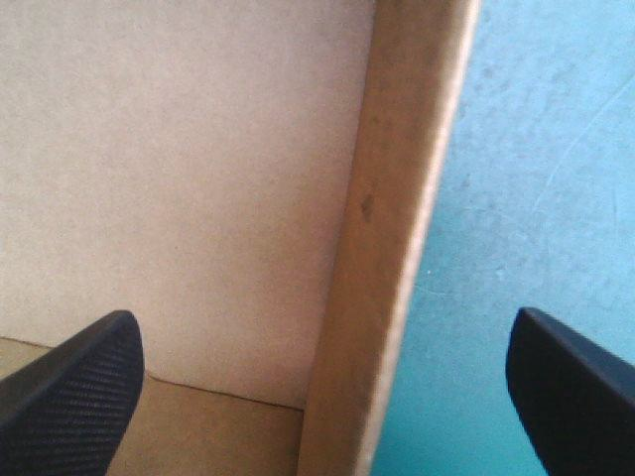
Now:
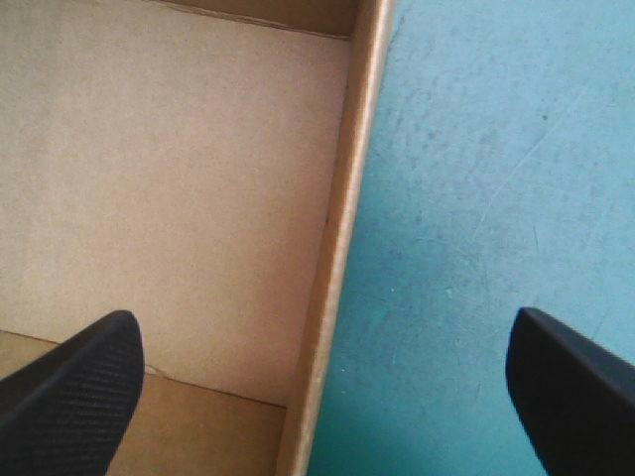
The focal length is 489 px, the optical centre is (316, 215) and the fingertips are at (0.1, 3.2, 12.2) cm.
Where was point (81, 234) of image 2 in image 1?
[32, 210]
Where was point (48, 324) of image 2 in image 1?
[4, 319]
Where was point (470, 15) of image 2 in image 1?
out of view
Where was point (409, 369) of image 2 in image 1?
[446, 363]
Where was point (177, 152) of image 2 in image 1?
[146, 101]
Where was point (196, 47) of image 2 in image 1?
out of view
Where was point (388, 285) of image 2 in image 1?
[424, 266]
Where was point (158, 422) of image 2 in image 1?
[147, 426]
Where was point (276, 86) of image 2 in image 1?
[276, 6]
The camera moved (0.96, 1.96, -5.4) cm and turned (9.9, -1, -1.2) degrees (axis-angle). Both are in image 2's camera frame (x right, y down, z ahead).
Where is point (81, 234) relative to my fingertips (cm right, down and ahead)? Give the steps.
Match in image 1: (32, 210)
Lens distortion: small
Corrected for the turn = (32, 210) rotated by (-9.9, 1, 1.2) degrees = (39, 289)
Disparity in y = 289 - 234 = 55 px
Pixels from centre = 289 - 215 = 74 px
Depth = (focal length * move down - pixels from centre * move ahead) / disparity = (489 * 1.96 - 74 * (-5.4)) / 55 = (958.44 - (-399.6)) / 55 = 1358.04 / 55 = 24.7 cm
Right of the camera ≈ -11.7 cm
Down from the camera ≈ 1.0 cm
Offset = (right, down, depth) - fingertips = (-11.7, 1.0, 24.7) - (0.1, 3.2, 12.2) = (-11.8, -2.2, 12.5) cm
Is that point where the fingertips would close? no
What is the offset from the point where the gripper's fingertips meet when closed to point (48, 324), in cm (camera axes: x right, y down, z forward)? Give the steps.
Match in image 1: (4, 319)
Lens distortion: small
Corrected for the turn = (4, 319) rotated by (-9.9, 1, 1.2) degrees = (-3, 403)
Disparity in y = 403 - 324 = 79 px
Pixels from centre = 403 - 215 = 188 px
Depth = (focal length * move down - pixels from centre * move ahead) / disparity = (489 * 1.96 - 188 * (-5.4)) / 79 = (958.44 - (-1015.2)) / 79 = 1973.64 / 79 = 25.0 cm
Right of the camera ≈ -13.5 cm
Down from the camera ≈ 5.6 cm
Offset = (right, down, depth) - fingertips = (-13.5, 5.6, 25.0) - (0.1, 3.2, 12.2) = (-13.6, 2.4, 12.8) cm
Is that point where the fingertips would close? no
